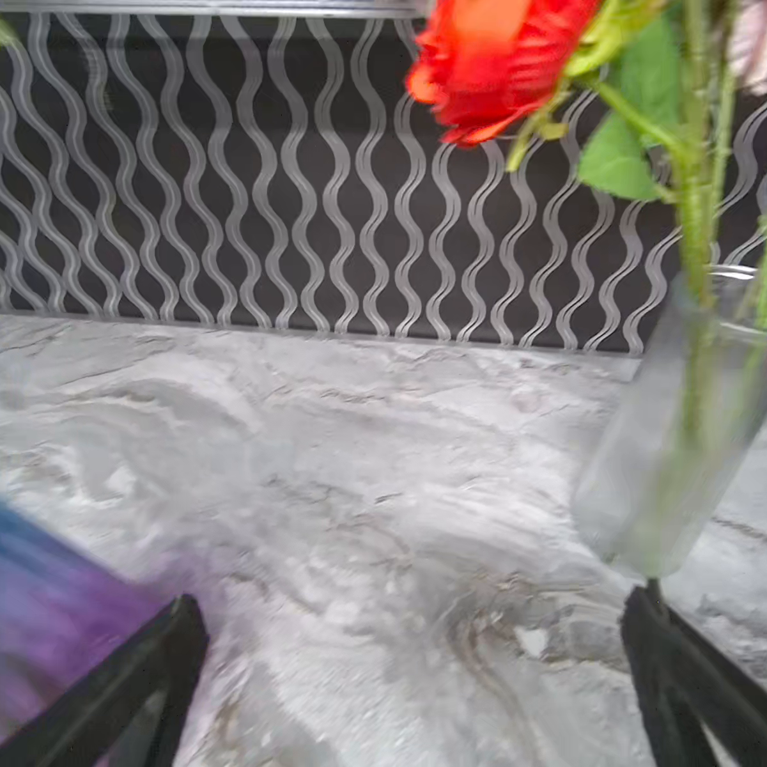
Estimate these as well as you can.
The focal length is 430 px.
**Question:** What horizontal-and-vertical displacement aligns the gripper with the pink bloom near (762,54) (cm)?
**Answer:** 16.5 centimeters to the right, 12.1 centimeters up

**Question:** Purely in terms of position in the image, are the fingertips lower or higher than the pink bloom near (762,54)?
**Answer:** lower

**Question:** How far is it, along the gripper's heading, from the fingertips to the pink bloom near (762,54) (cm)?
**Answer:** 17.6 centimeters

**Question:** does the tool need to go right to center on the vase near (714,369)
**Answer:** yes

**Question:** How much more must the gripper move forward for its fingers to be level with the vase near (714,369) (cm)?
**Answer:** 14.0 centimeters

